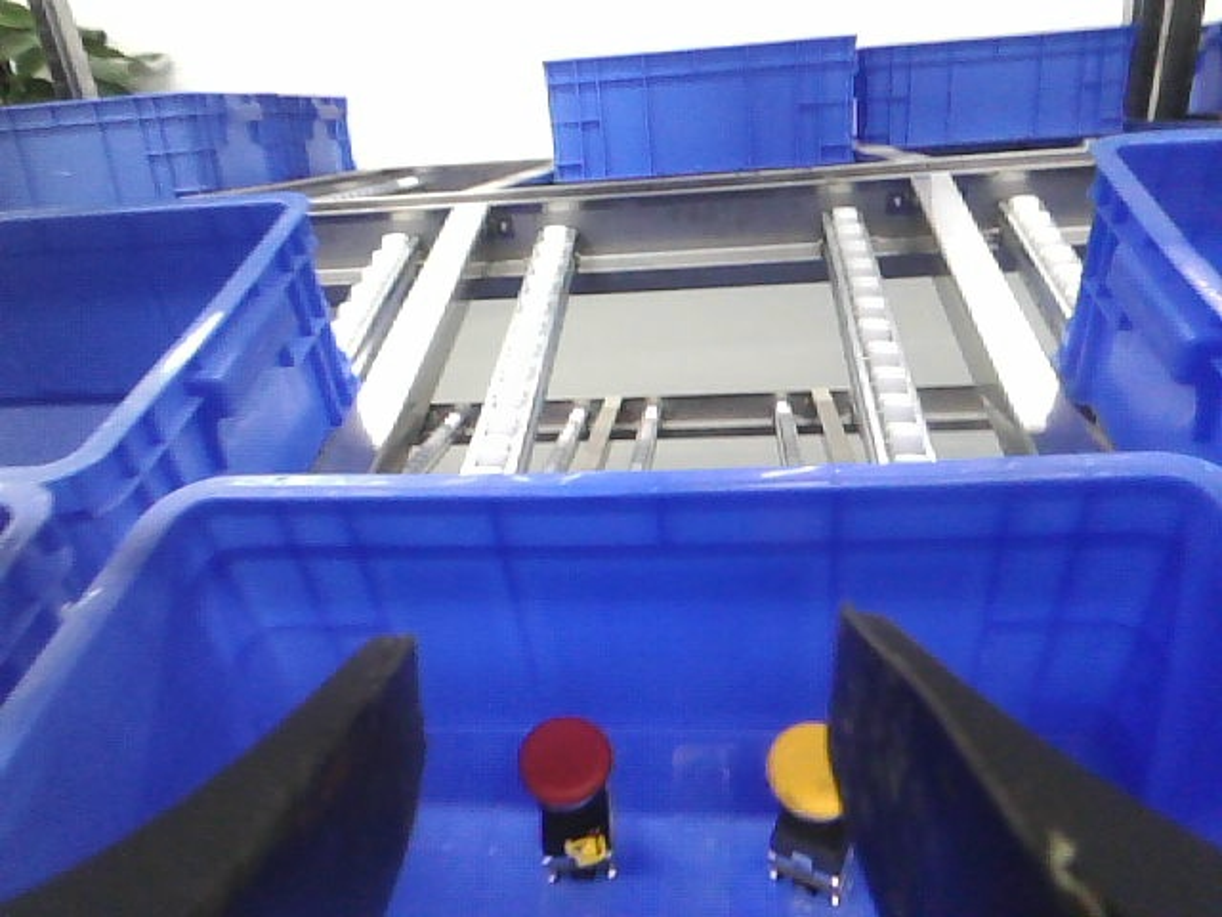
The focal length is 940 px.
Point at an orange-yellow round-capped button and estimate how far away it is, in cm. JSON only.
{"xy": [799, 765], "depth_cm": 36.3}
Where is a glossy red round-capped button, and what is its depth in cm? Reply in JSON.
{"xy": [566, 755], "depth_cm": 38.2}
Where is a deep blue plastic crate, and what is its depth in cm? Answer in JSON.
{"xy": [753, 106], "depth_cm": 133.3}
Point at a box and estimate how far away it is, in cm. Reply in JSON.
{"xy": [659, 606], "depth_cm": 41.3}
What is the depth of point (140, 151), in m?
1.409
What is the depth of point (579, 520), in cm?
38.7
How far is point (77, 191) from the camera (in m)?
1.458
